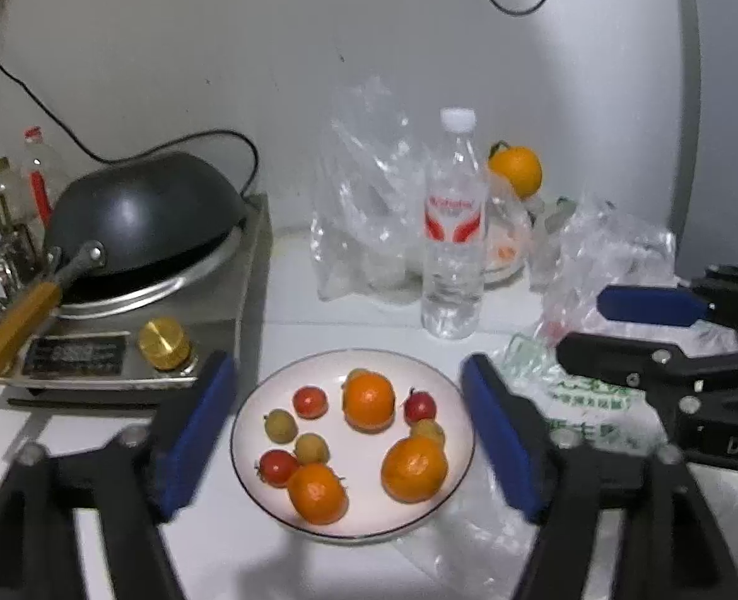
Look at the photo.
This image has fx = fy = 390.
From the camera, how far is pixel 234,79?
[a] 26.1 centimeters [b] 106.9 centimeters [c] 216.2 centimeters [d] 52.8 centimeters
d
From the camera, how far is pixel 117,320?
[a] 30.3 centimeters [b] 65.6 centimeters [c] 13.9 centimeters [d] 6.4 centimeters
a
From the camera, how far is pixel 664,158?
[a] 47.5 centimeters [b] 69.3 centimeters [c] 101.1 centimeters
b
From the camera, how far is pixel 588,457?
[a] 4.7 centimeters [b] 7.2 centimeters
b
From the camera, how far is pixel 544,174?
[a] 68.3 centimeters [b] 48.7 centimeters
a
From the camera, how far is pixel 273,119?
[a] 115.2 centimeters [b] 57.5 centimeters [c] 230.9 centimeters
b
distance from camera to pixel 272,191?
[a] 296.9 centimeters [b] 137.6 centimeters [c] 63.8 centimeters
c
